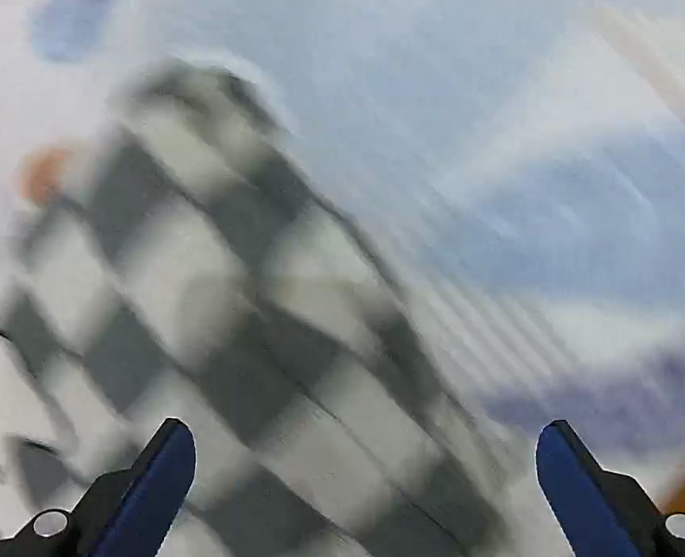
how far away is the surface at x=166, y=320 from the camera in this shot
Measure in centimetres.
19.8 cm
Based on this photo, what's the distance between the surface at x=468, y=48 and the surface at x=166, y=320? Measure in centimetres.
17.0 cm
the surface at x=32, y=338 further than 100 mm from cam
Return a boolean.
true
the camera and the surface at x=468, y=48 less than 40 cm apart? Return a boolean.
true
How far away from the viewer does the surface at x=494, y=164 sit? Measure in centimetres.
18.1 cm
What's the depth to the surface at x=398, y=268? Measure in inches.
7.5 in
